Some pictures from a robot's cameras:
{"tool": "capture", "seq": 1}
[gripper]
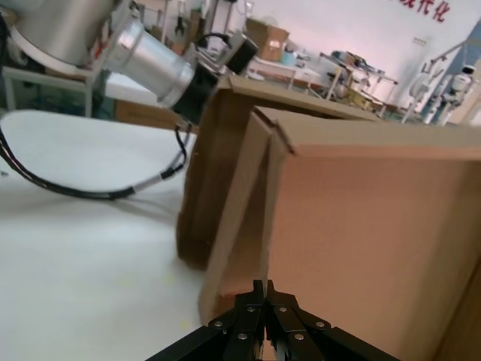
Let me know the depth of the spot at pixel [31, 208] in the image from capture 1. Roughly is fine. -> Roughly 0.40 m
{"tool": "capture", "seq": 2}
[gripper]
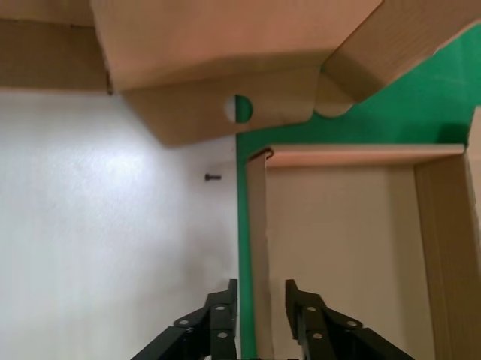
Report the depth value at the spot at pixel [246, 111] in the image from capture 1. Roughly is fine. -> Roughly 0.34 m
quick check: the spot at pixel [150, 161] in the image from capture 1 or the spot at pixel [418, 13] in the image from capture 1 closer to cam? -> The spot at pixel [150, 161] in the image from capture 1
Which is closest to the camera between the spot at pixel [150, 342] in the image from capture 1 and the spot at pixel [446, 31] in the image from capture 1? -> The spot at pixel [150, 342] in the image from capture 1
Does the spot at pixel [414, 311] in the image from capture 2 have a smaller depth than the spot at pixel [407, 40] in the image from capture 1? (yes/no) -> Yes
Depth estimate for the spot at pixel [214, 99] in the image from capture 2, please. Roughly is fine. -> Roughly 0.24 m
